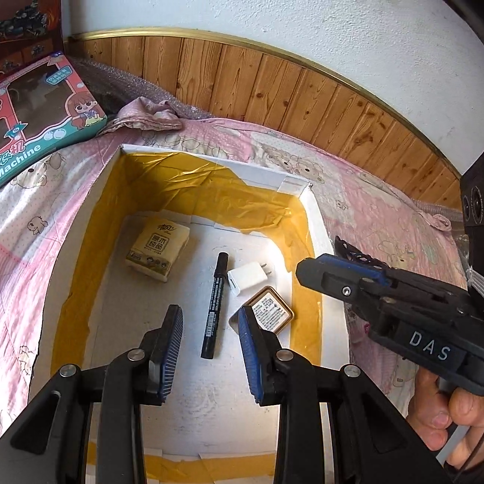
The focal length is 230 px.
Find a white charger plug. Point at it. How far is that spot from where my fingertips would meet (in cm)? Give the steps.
Where the fingertips would meet: at (209, 312), depth ≈ 13.1 cm
White charger plug: at (249, 277), depth ≈ 27.7 cm
Ahead = object depth - fingertip depth = 27.7 - 13.1 = 14.6 cm
Right of the fingertips ≈ 4.9 cm
Down from the fingertips ≈ -0.4 cm
Total distance = sqrt(ahead^2 + right^2 + down^2) = sqrt(14.6^2 + 4.9^2 + (-0.4)^2) = 15.4 cm
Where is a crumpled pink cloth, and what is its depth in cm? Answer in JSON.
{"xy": [150, 115], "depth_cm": 38.8}
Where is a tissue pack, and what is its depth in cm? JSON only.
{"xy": [159, 244], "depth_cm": 27.3}
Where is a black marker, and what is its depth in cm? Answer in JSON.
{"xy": [215, 303], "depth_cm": 26.0}
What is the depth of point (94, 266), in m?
0.22
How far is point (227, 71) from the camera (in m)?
0.40
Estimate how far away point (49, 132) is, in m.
0.29
